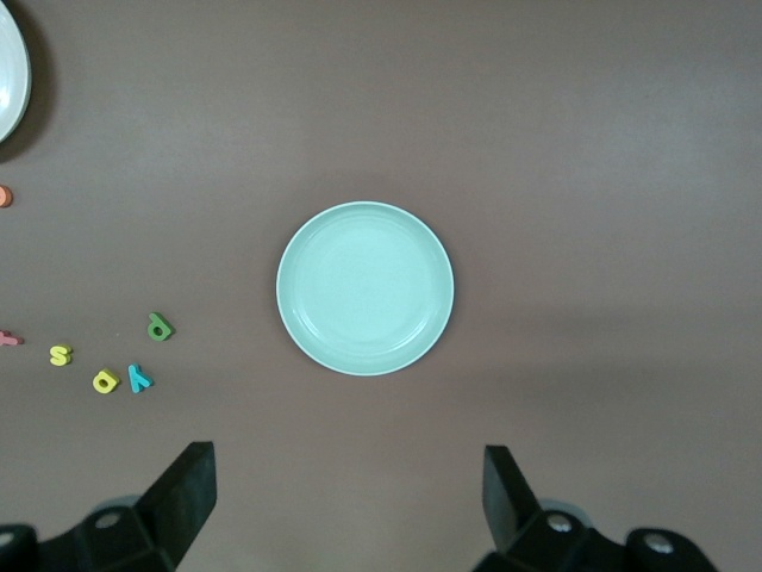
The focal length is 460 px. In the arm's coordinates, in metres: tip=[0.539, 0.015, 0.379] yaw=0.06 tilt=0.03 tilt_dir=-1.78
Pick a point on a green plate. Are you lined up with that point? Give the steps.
Green plate: pixel (366, 285)
Spot straight below the gripper: (373, 294)
Error right in the image: about -0.008 m
Error up in the image: about 0.010 m
Image right, in the arm's axes = (cos(yaw), sin(yaw)) = (cos(0.06), sin(0.06)) = (0.998, 0.060)
Image up, in the arm's axes = (-sin(yaw), cos(yaw)) = (-0.060, 0.998)
Move = error right * image right + error up * image up = -0.008 * (0.998, 0.060) + 0.010 * (-0.060, 0.998) = (-0.009, 0.010) m
Target = tip + move = (0.539, 0.015) + (-0.009, 0.010) = (0.530, 0.025) m
Length of the move = sqrt((-0.009)^2 + 0.010^2) = 0.013 m
Lined up (within 0.02 m)? 0.013 < 0.02, so yes
